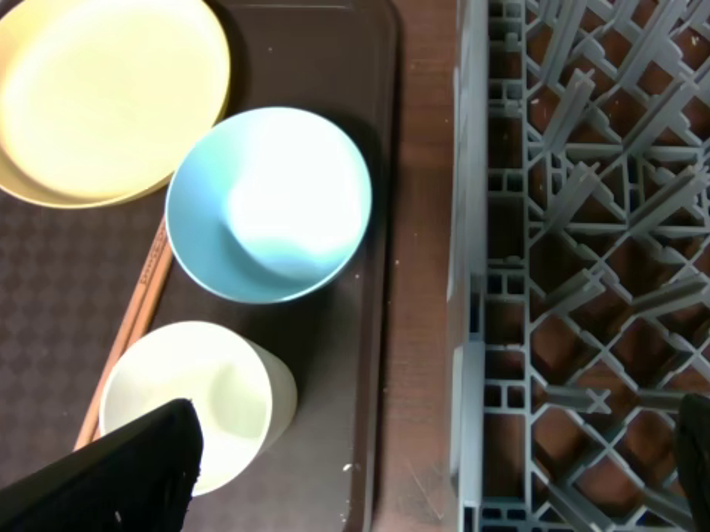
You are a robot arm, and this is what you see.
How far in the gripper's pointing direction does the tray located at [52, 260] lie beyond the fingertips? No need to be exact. 21 cm
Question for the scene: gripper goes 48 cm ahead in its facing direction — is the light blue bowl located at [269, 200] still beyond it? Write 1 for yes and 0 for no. 0
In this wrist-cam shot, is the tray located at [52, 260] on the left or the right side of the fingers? Left
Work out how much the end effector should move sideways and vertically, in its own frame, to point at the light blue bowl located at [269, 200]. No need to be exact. Left: 11 cm / down: 2 cm
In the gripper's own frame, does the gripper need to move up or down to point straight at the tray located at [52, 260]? Down
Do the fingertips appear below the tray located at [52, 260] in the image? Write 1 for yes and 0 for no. 1
